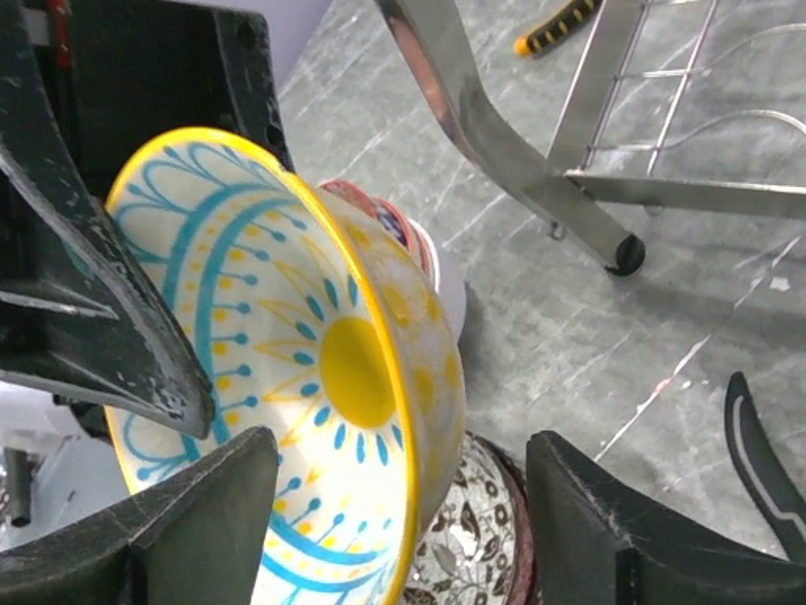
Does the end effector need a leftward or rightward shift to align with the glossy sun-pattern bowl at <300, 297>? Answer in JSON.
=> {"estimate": "left"}
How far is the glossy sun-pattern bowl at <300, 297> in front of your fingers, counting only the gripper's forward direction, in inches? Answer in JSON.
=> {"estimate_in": 2.0}
